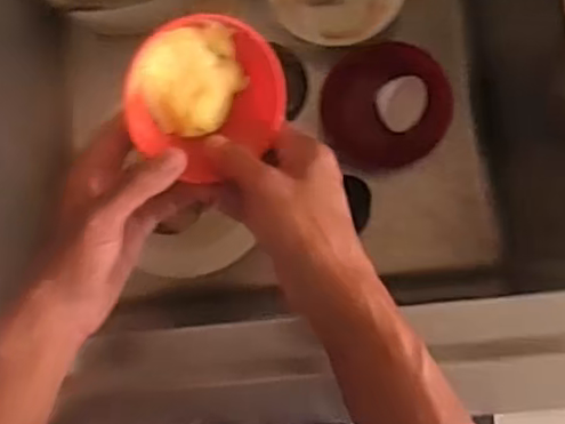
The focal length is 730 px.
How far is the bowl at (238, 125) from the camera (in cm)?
48.2
